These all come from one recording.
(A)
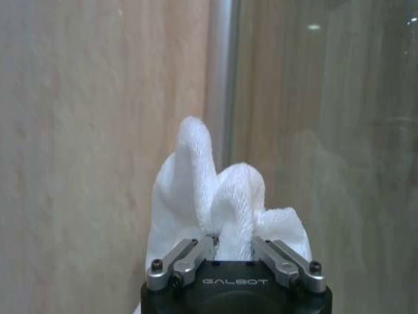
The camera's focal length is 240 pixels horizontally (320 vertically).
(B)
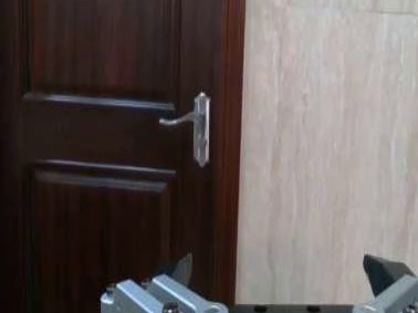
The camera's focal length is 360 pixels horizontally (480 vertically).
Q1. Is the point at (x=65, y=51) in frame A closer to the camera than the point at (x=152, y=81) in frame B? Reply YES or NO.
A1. YES.

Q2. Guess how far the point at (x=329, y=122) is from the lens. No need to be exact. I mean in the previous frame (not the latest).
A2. 342mm.

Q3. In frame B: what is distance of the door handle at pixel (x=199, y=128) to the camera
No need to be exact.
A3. 972mm.

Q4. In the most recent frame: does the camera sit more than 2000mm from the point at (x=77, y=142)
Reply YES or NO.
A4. NO.

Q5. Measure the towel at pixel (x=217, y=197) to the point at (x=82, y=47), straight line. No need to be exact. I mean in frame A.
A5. 190mm.

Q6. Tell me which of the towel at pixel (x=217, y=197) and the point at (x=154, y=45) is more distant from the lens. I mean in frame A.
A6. The point at (x=154, y=45).

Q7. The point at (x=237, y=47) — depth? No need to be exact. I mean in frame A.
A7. 382mm.

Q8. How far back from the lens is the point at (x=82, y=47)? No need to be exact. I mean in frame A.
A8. 251mm.

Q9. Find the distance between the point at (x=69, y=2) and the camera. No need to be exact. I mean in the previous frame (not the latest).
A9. 238mm.

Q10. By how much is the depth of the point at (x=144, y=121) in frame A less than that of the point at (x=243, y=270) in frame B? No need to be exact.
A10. 583mm.

